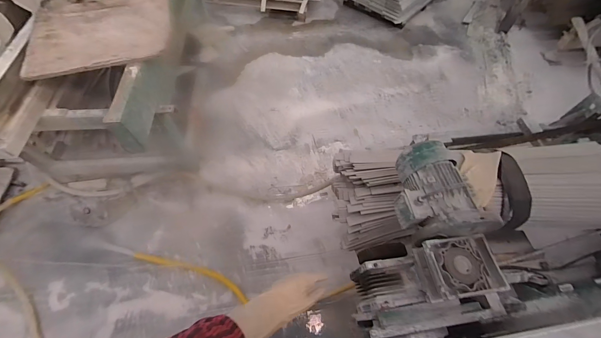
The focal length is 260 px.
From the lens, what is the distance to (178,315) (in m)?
1.210

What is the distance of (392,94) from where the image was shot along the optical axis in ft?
6.363

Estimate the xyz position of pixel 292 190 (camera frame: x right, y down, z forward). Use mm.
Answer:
(-44, 122, 1541)

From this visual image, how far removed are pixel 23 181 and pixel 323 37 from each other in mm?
2289

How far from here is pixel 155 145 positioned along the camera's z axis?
1.489 m

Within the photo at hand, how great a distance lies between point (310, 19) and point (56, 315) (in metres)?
2.599

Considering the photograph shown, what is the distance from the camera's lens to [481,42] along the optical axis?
222.7 cm

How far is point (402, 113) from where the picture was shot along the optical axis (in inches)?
73.87

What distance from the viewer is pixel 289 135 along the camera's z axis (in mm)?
1740

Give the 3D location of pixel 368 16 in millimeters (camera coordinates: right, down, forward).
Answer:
(635, -1428, 2469)

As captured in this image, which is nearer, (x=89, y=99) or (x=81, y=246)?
(x=81, y=246)

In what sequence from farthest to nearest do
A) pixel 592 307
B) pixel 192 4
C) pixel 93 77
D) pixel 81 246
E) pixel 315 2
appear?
pixel 315 2
pixel 192 4
pixel 93 77
pixel 81 246
pixel 592 307

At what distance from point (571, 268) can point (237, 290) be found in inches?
54.54

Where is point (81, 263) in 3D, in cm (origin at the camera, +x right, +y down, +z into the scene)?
(-105.8, 45.5, 127.5)

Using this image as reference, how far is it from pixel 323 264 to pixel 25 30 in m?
1.628

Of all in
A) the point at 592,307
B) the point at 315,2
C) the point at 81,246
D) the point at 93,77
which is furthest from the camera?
the point at 315,2

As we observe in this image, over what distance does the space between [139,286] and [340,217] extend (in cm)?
105.4

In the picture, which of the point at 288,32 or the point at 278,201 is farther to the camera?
the point at 288,32

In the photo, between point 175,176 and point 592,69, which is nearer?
point 175,176

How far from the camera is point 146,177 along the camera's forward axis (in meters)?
1.493

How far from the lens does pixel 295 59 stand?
2103mm

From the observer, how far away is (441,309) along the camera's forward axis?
1.950 ft

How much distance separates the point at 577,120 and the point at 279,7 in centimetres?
222.5
